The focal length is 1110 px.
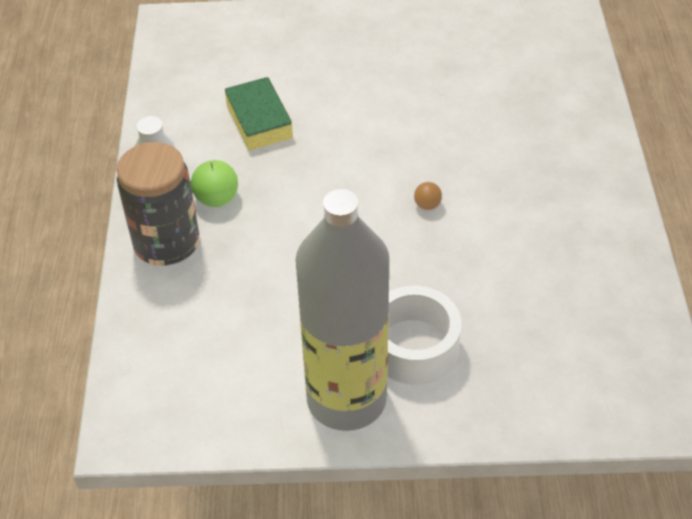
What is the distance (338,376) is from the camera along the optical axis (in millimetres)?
1104

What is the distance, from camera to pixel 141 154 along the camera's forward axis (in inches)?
49.68

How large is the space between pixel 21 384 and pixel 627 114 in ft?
3.963

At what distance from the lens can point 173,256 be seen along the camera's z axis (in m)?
1.317

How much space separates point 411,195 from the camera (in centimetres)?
140.1

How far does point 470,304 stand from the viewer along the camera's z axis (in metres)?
1.289

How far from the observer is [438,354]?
1.186m

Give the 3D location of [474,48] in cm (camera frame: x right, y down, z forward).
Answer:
(18.1, -29.8, 157.9)

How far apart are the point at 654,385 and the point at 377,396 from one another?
306mm

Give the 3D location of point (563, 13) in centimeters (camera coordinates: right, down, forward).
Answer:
(31.6, -35.6, 162.5)

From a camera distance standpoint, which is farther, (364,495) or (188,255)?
(364,495)

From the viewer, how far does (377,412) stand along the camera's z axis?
1.182 m

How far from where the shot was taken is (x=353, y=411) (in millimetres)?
1155

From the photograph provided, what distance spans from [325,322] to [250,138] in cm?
46.5

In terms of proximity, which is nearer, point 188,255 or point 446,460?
point 446,460

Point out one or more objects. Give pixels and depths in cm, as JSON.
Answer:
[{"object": "jar", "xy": [158, 203], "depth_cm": 124.3}, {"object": "sponge", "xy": [258, 113], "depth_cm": 145.6}, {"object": "ball", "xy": [427, 196], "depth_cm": 135.7}]

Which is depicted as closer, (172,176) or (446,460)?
(446,460)

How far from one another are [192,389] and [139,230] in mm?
201
